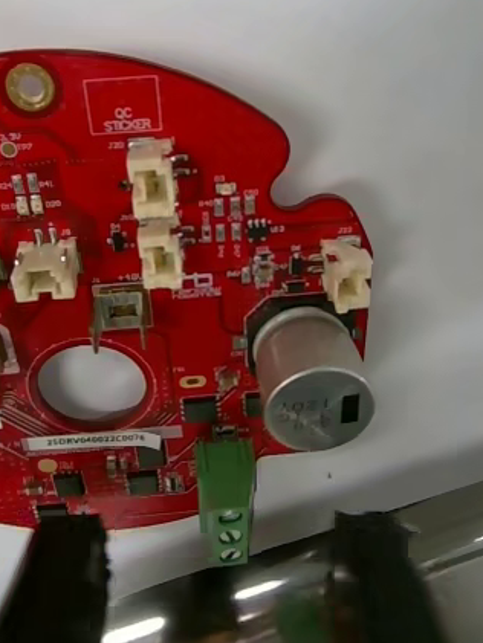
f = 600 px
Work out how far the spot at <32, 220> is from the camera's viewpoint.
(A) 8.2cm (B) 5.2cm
A
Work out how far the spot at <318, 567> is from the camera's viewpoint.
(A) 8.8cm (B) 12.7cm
B
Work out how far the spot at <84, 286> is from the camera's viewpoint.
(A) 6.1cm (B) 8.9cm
B
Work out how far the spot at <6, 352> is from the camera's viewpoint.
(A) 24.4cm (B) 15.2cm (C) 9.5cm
C
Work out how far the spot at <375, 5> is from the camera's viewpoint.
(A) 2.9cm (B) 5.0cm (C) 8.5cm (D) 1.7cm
C
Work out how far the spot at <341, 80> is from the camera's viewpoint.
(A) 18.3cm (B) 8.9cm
B
